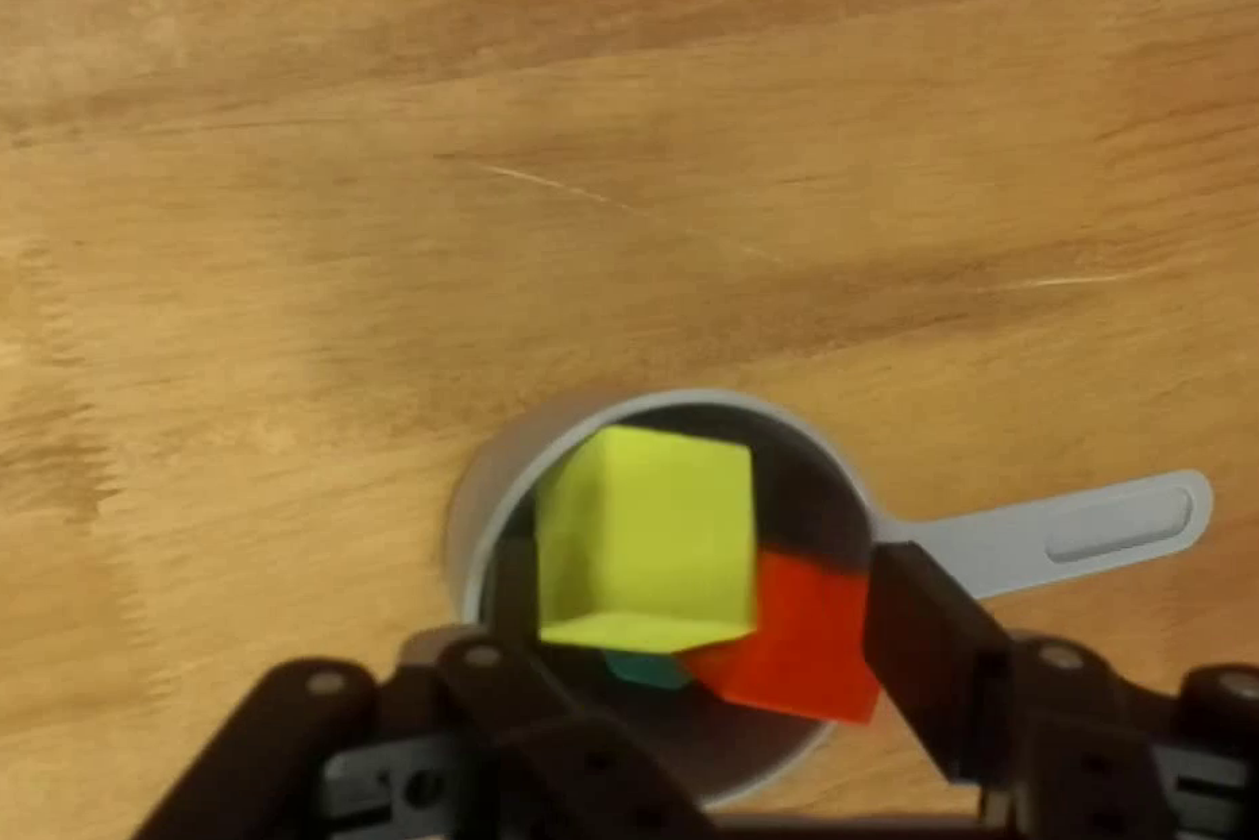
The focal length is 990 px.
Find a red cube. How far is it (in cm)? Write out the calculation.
Pixel: (803, 639)
Opposite edges: (771, 710), (801, 557)
Apparent span = sqrt((801 - 771)**2 + (710 - 557)**2) = 156 px
True span ~ 3.0 cm
Depth = focal length * true span / apparent span = 990 * 3.0 / 156 = 19.0 cm
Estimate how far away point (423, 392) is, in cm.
22.9
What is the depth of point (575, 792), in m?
0.091
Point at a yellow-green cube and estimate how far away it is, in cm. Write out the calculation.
Pixel: (660, 540)
Opposite edges: (641, 429), (648, 656)
Apparent span = sqrt((648 - 641)**2 + (656 - 429)**2) = 227 px
True span ~ 4.1 cm
Depth = focal length * true span / apparent span = 990 * 4.1 / 227 = 17.9 cm
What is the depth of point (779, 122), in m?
0.237
